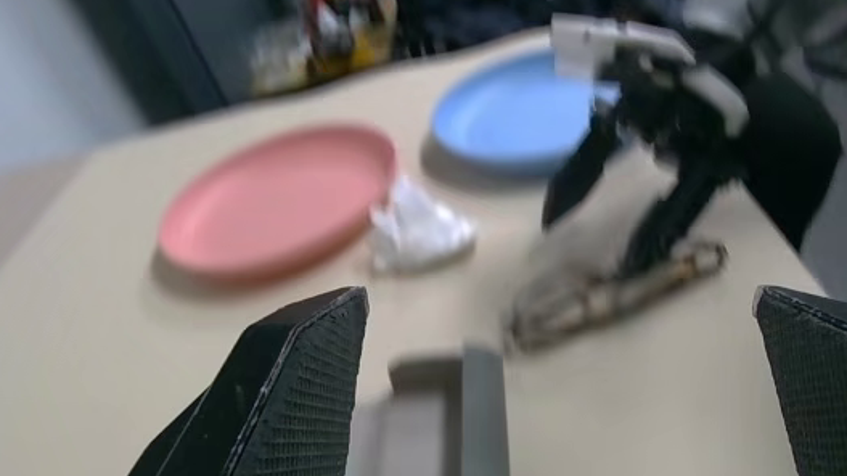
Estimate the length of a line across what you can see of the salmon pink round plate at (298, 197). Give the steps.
Physical size ~ 18.2 cm
Opposite edges: (162, 253), (394, 158)
Apparent size = sqrt((394 - 162)**2 + (253 - 158)**2) = 251 px
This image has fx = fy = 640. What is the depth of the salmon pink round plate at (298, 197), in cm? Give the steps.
Depth = focal length * physical size / apparent size = 640 * 18.2 / 251 = 46.4 cm
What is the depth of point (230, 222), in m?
0.500
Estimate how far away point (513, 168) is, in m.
0.467
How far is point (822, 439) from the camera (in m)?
0.082
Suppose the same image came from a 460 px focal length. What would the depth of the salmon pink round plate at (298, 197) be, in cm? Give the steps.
Depth = focal length * physical size / apparent size = 460 * 18.2 / 251 = 33.4 cm
